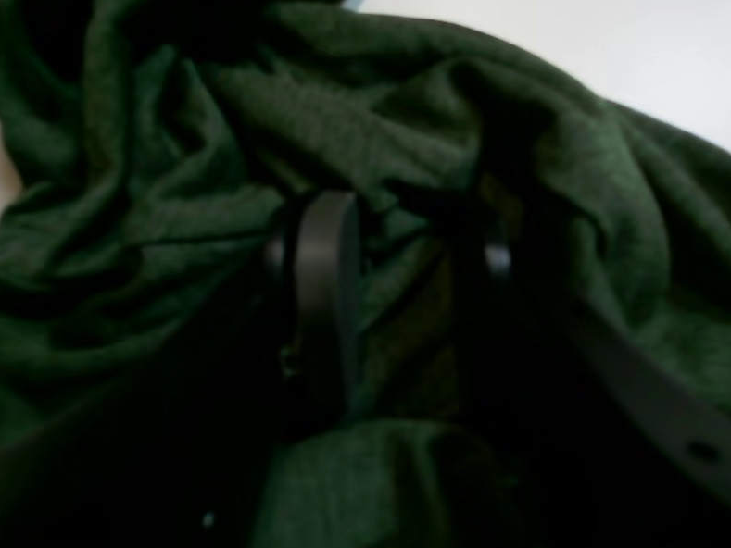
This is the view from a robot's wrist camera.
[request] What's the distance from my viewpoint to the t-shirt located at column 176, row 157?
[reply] 11.5cm
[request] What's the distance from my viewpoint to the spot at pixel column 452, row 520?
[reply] 9.5cm
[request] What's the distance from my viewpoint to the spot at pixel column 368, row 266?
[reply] 10.8cm
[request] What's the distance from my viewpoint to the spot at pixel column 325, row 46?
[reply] 11.5cm
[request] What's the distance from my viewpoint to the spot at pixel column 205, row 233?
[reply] 10.8cm
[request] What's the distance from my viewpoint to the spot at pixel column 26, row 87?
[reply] 11.7cm
